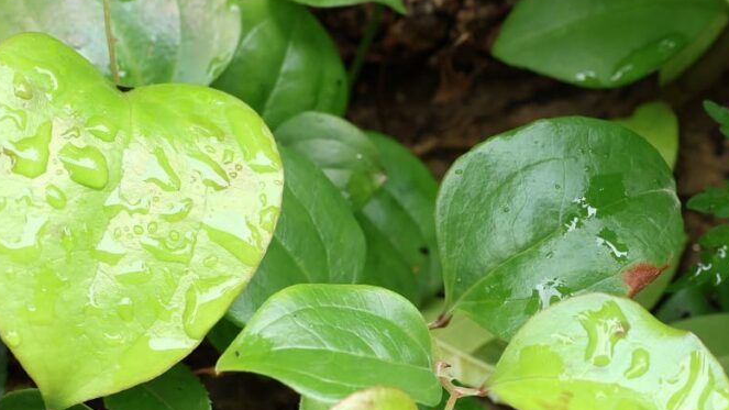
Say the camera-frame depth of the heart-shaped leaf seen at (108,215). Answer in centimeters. 24.3
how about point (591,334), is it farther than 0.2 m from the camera Yes
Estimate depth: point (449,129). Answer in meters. 0.377
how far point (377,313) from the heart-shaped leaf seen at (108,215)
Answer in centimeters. 4.8
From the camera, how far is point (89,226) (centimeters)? 24.2
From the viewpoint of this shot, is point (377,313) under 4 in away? No
